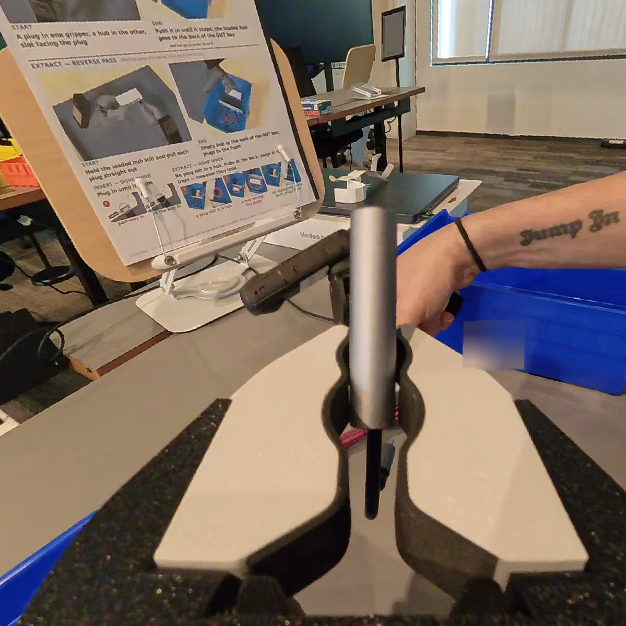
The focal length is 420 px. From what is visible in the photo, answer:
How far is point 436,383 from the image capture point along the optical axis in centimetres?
9.5

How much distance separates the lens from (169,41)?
548 mm

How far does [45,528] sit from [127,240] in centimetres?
30.4

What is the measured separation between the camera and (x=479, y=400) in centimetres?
8.8

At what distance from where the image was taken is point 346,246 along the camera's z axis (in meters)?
0.39

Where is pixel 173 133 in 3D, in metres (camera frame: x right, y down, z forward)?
(-0.154, -0.202, 0.555)

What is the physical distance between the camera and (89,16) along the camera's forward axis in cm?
50.6

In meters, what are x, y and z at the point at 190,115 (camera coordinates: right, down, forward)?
(-0.136, -0.227, 0.564)

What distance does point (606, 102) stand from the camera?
4.20 m

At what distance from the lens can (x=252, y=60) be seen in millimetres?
601

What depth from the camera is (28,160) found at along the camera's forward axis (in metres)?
0.49

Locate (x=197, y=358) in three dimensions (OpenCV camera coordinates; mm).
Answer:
(-139, 66, 563)

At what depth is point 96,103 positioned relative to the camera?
0.51m
